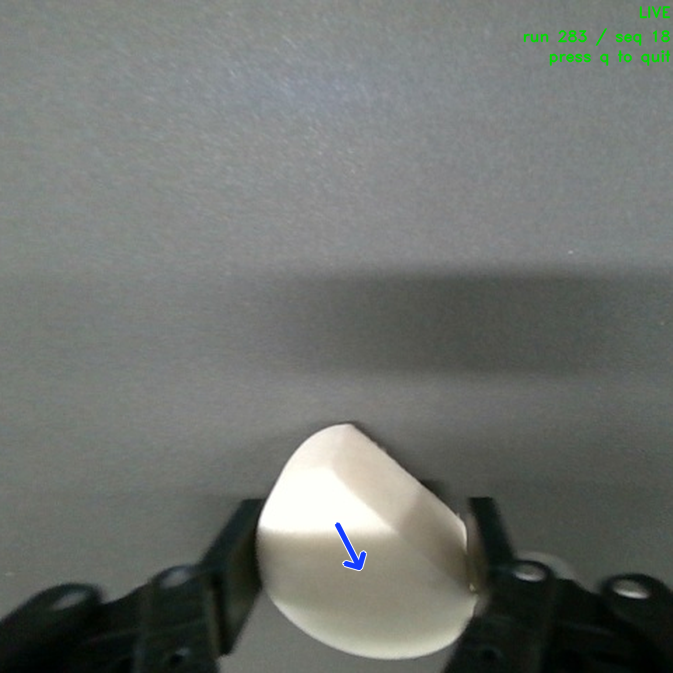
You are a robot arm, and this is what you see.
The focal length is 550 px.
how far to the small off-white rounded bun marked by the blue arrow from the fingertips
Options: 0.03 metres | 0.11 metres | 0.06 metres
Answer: 0.03 metres
